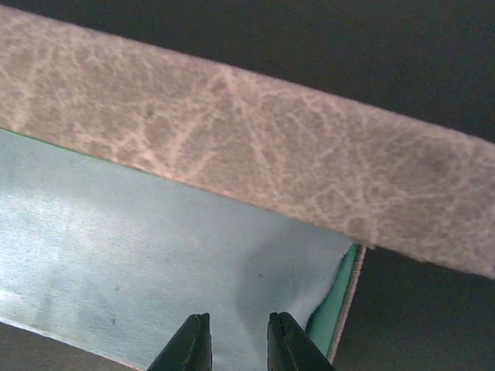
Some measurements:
Do we move right or left to line up with the light blue cloth seen at (91, 253)? Format: JSON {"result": "left"}
In the direction the gripper is pointing, how far off is the light blue cloth seen at (91, 253), in cm? Format: JSON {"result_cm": 3.6}
